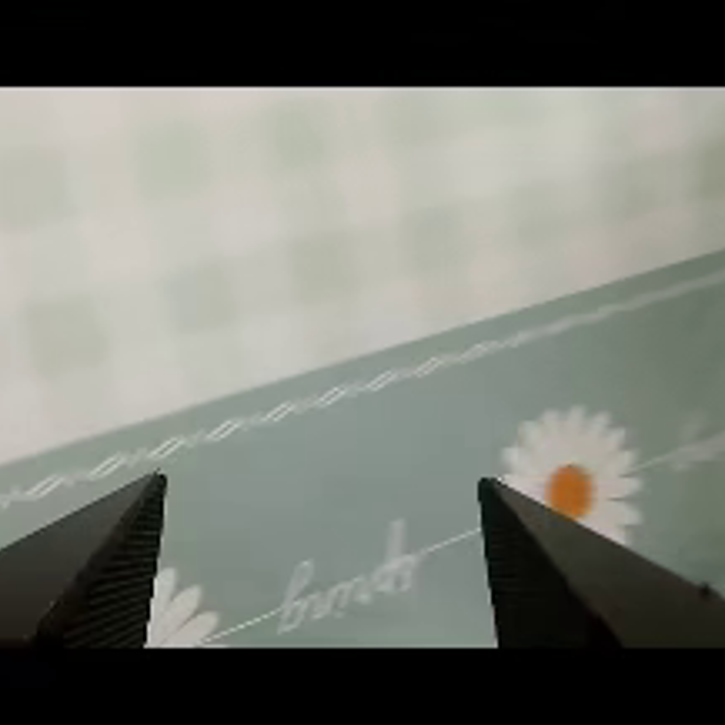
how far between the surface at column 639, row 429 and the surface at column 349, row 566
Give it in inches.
Just about 9.0in.
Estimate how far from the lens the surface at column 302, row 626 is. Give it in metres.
Estimated at 0.475m.
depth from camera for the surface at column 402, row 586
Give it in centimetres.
Depth: 49.8cm.
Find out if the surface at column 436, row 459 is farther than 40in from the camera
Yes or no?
no
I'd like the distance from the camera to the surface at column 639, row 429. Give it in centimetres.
Around 56.5cm.
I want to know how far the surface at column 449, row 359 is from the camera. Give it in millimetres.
The depth is 511mm.
